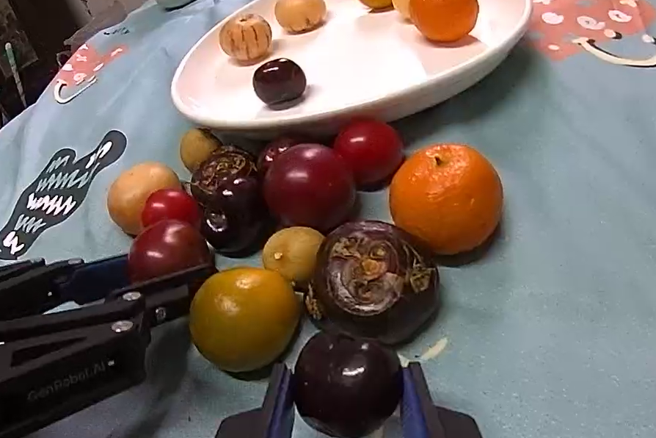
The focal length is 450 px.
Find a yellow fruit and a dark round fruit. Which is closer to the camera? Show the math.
Yellow fruit: pixel (243, 315), depth ≈ 15.3 cm
Dark round fruit: pixel (345, 378), depth ≈ 11.2 cm
Depths: 11.2 < 15.3
Closer to the camera: dark round fruit
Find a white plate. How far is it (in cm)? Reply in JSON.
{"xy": [365, 63], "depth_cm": 28.0}
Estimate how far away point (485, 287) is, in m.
0.16
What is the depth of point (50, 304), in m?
0.17
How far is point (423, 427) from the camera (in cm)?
8.9
